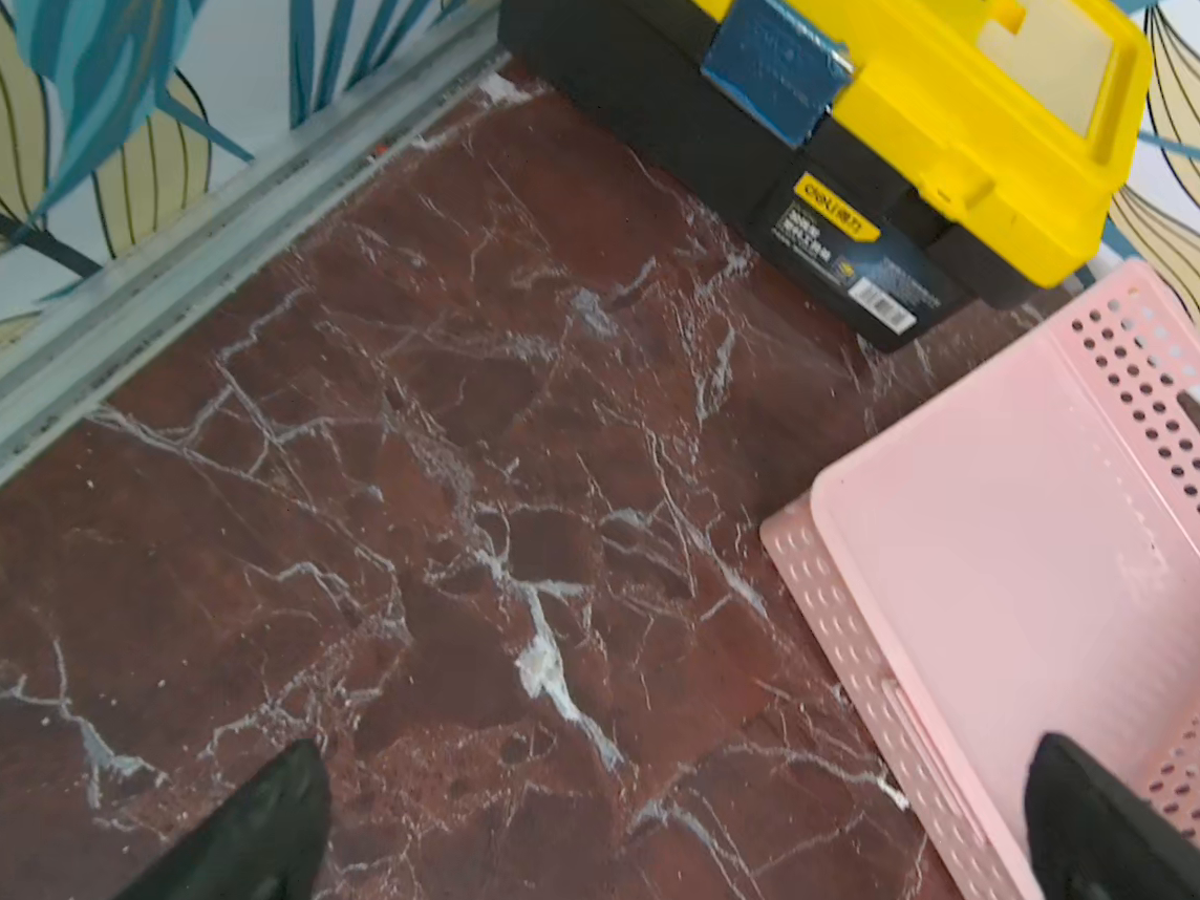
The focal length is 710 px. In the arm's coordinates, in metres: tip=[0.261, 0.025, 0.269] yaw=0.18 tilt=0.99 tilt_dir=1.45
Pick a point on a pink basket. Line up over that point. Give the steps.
Pink basket: pixel (1037, 568)
Where the gripper would land: (434, 744)
Offset right in the picture ≈ 0.361 m
Offset up in the picture ≈ 0.093 m
Picture right, in the arm's axes = (cos(yaw), sin(yaw)) = (cos(0.18), sin(0.18)) = (0.984, 0.179)
Picture up, in the arm's axes = (-sin(yaw), cos(yaw)) = (-0.179, 0.984)
Move = offset right × picture right + offset up × picture up = 0.361 × (0.984, 0.179) + 0.093 × (-0.179, 0.984) = (0.339, 0.156) m
Target = tip + move = (0.261, 0.025) + (0.339, 0.156) = (0.600, 0.181) m
Distance to move = √(0.339² + 0.156²) = 0.373 m
Lined up already (within 0.02 m)? 0.373 ≥ 0.02, so no
